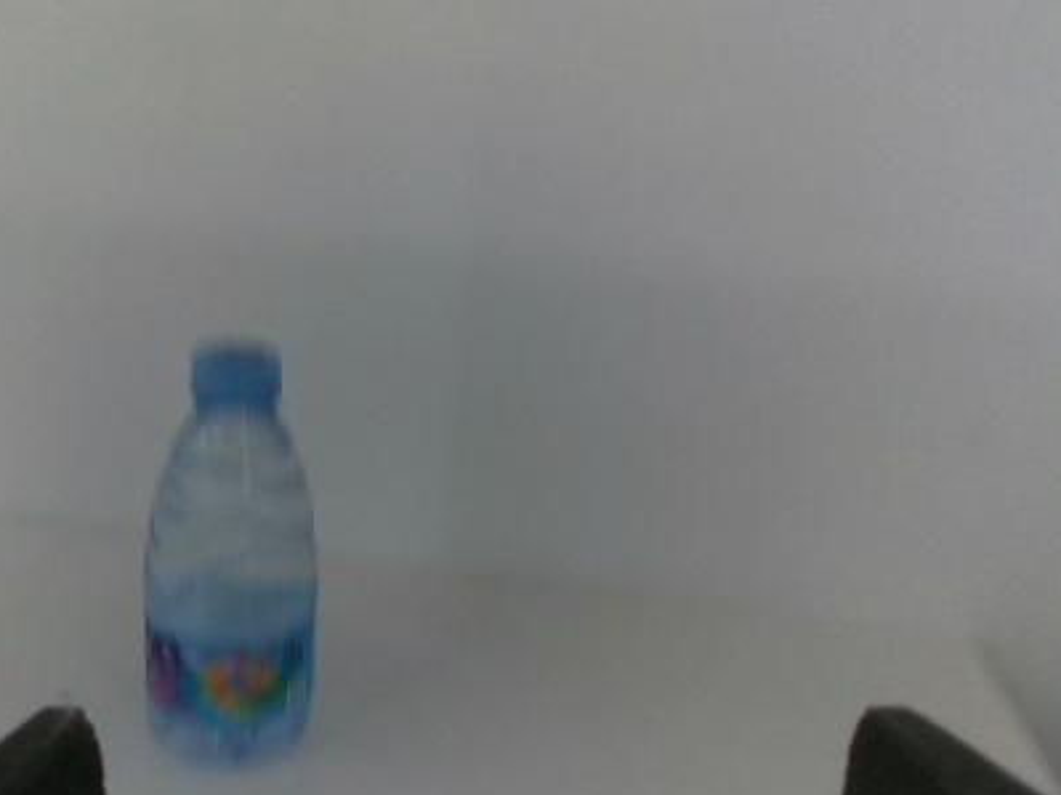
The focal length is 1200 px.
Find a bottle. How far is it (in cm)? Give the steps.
Location: (232, 599)
Edge pixels: (231, 344), (231, 764)
Size in the image = 764 - 344 = 420 px
True size ≈ 16.2 cm
Depth = focal length · true size / size in the image = 1200 · 16.2 / 420 = 46.3 cm
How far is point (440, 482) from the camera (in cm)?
62.9
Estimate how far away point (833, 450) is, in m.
0.597
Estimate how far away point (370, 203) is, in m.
0.574
